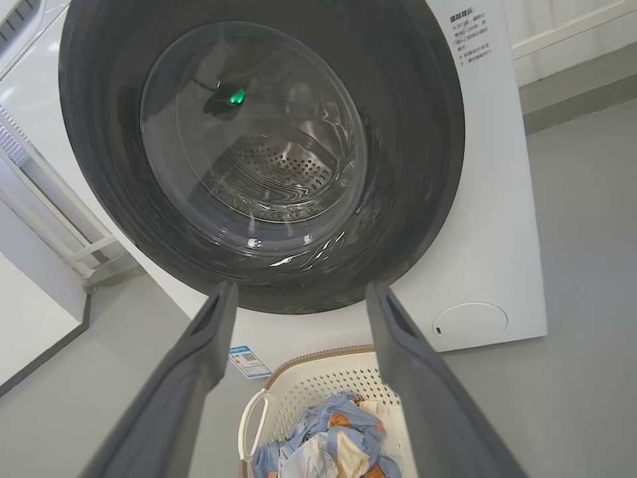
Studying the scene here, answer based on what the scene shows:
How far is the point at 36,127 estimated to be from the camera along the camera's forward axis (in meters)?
0.386

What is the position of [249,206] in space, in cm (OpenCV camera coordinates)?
(-10.1, -4.8, 46.8)

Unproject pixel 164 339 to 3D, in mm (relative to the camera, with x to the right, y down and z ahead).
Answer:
(-485, 316, 977)

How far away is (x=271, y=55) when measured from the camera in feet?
1.081

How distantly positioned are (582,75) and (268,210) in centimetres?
107.4

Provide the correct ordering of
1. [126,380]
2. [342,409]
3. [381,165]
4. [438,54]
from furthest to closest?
[126,380] → [342,409] → [381,165] → [438,54]

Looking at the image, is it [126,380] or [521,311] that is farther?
[126,380]

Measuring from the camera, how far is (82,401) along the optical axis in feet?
2.959

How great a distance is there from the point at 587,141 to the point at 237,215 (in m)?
0.917

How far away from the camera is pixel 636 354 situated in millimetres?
450

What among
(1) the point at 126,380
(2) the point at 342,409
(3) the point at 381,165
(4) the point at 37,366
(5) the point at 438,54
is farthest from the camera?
(4) the point at 37,366

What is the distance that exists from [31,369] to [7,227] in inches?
23.93

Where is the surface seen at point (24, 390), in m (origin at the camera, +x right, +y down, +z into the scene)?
(-1.130, 0.585, 1.120)

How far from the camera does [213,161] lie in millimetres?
435

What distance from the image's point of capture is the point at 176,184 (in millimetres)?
436

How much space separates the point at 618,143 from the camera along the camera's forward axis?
80.2 centimetres

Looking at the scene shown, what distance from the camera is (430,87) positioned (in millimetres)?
279

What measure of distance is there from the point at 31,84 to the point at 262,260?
1.196 feet

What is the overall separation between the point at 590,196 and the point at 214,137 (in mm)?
760

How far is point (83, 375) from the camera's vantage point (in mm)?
1017

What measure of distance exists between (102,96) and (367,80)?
0.296 metres

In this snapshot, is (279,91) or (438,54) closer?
(438,54)

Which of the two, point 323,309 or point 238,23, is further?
point 323,309
